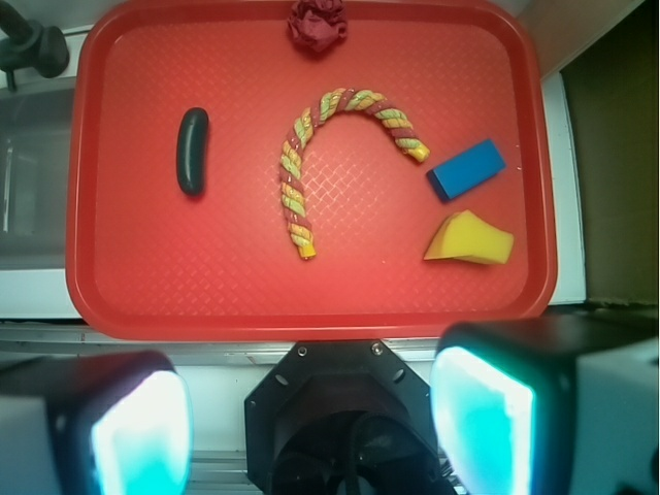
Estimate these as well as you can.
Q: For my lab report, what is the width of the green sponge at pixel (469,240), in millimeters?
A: 39 millimeters
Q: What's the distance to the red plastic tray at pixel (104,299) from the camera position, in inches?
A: 11.2 inches
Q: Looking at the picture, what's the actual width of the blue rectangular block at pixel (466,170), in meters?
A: 0.031 meters
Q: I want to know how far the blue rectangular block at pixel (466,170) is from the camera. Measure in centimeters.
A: 28.5 centimeters
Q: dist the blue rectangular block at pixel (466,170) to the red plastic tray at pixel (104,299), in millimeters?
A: 328 millimeters
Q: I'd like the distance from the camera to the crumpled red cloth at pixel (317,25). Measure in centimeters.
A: 27.3 centimeters
